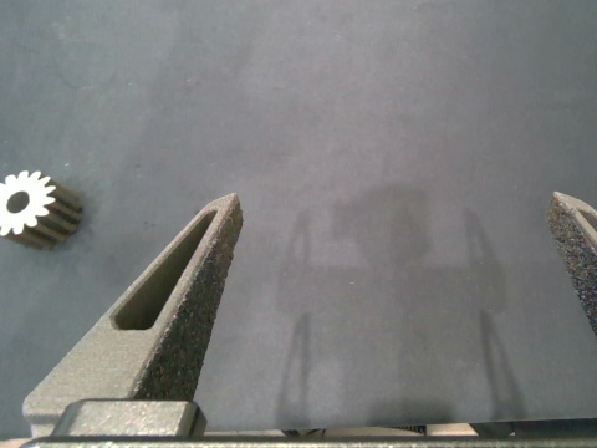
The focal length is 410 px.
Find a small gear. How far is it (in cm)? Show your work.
Position in the image: (32, 209)
Endpoints: (20, 241), (43, 177)
Apparent span = sqrt((43 - 20)^2 + (241 - 177)^2) = 68 px
True span ≈ 4.0 cm
Distance from the camera = focal length * true span / apparent span = 410 * 4.0 / 68 = 24.1 cm
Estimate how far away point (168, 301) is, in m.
0.082
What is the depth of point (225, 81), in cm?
29.7
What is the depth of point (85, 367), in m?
0.069
